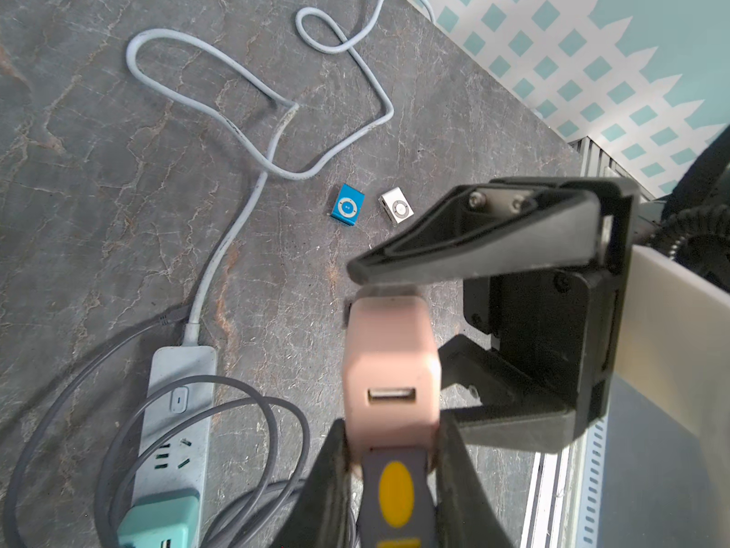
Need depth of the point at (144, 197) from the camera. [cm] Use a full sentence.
The point at (144, 197) has a depth from the camera of 29.8 cm.
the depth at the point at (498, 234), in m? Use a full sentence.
Relative to the camera, the point at (498, 234) sits at a depth of 0.093 m.
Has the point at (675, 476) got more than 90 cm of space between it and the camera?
no
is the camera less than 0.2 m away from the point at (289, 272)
no
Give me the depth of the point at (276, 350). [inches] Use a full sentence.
The camera sees the point at (276, 350) at a depth of 12.2 in.
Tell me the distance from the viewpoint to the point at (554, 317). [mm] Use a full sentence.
The point at (554, 317) is at a depth of 117 mm.
